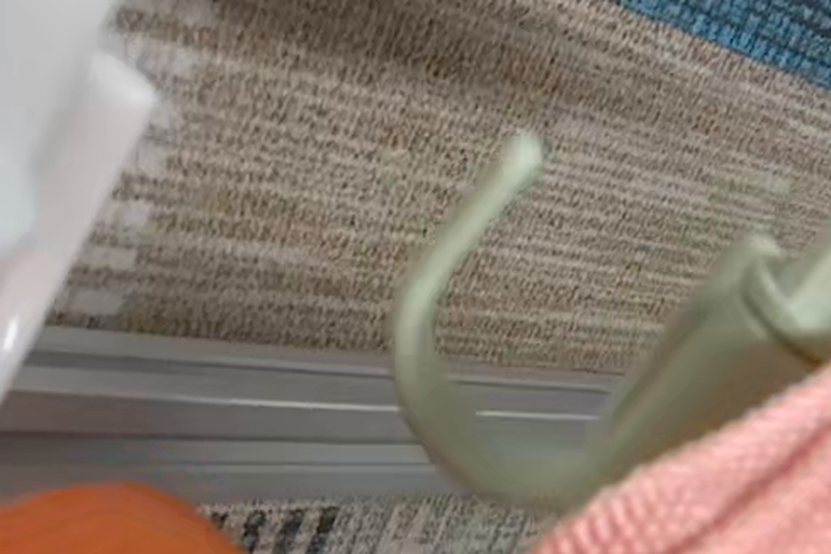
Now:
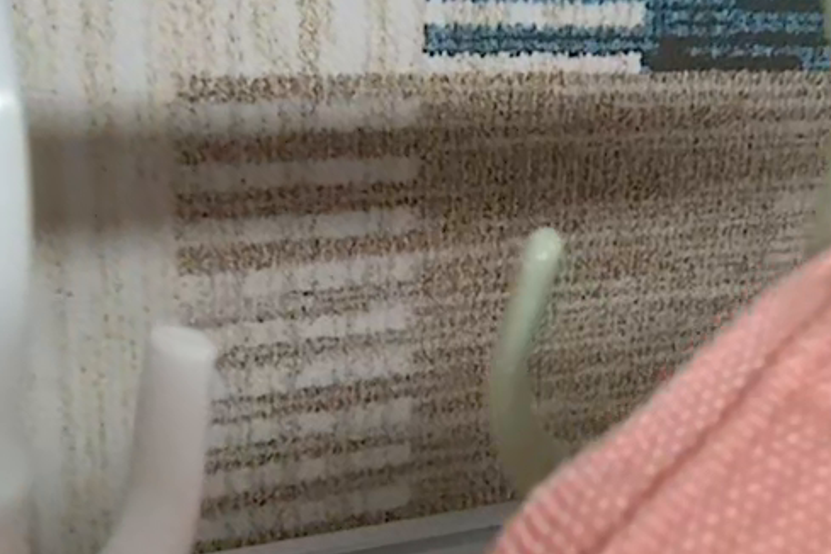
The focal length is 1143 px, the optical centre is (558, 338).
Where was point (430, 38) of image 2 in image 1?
out of view
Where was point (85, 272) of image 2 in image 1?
out of view
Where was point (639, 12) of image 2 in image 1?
out of view
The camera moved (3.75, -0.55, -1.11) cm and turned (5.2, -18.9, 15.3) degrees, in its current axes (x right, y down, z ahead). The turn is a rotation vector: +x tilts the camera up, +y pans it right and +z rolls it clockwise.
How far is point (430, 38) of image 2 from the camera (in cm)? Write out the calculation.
Match in image 1: out of view, so can't triangulate
Depth by eye ≈ 30.5 cm
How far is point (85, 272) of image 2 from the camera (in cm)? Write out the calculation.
Match in image 1: out of view, so can't triangulate
Depth by eye ≈ 28.3 cm
